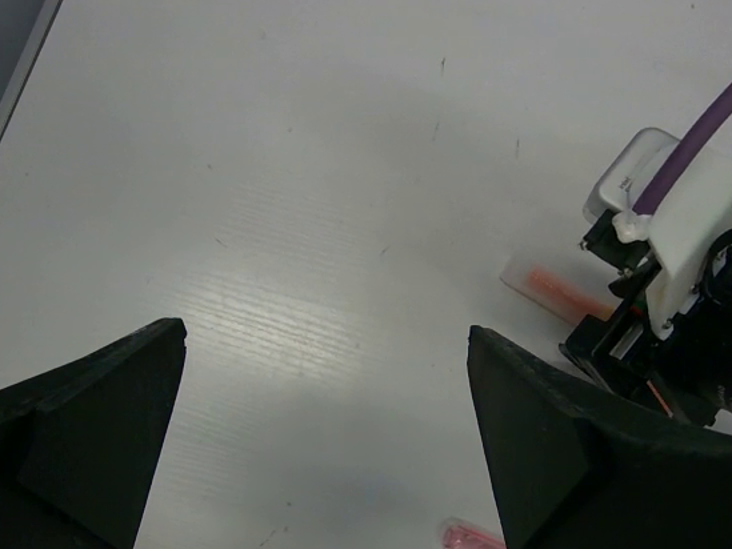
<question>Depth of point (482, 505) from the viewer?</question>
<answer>35.0 centimetres</answer>
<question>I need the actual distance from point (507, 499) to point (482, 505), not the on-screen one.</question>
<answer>26.2 centimetres</answer>
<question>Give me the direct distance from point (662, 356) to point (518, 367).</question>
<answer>17.0 centimetres</answer>
